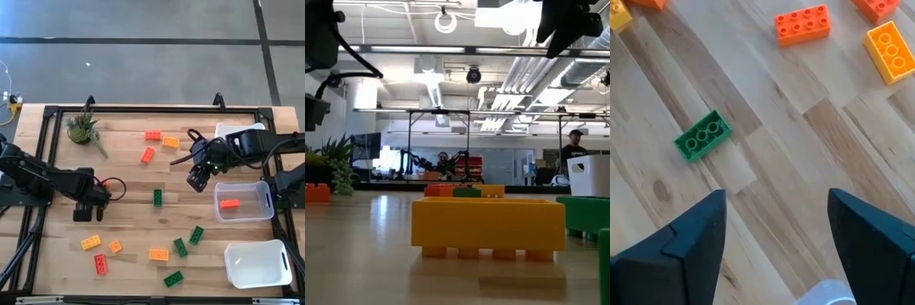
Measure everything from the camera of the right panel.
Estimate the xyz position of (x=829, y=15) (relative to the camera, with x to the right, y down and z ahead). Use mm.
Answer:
(86, -175, 352)

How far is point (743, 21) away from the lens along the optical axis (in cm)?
36.1

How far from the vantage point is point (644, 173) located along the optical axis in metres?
0.35

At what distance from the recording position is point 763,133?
34.0 centimetres

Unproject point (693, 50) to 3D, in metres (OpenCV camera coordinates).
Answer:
(-0.092, -0.136, 0.362)

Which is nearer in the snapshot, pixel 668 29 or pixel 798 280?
pixel 798 280

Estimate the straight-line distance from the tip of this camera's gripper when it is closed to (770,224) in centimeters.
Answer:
22.7

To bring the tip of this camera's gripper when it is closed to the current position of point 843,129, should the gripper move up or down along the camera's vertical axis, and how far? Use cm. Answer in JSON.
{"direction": "up", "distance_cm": 4.7}

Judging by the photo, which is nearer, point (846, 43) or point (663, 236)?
point (663, 236)

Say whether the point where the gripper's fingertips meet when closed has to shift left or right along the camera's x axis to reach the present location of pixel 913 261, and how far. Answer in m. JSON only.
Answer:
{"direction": "right", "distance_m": 0.025}

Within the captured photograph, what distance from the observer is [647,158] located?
13.70 inches

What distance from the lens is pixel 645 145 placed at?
1.149 ft

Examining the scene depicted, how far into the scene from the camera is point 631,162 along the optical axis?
34.9cm

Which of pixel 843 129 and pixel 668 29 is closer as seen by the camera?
pixel 843 129

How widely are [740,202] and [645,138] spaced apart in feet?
0.49

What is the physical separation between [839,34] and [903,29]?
0.256 feet

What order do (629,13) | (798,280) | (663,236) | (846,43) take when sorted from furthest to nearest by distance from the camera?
(629,13) → (846,43) → (798,280) → (663,236)

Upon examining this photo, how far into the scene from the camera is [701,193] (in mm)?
337

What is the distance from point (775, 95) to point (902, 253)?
0.30 meters

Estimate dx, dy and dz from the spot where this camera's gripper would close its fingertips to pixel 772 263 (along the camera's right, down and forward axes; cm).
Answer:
(0.4, 11.1, 21.1)

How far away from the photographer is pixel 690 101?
1.158 feet

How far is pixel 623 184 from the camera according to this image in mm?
346

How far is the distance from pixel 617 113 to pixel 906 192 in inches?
14.76

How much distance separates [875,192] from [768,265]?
0.15m

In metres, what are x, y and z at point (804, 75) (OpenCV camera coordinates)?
(0.052, -0.096, 0.345)

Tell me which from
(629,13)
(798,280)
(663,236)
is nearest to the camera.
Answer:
(663,236)

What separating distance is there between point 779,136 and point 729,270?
170 mm
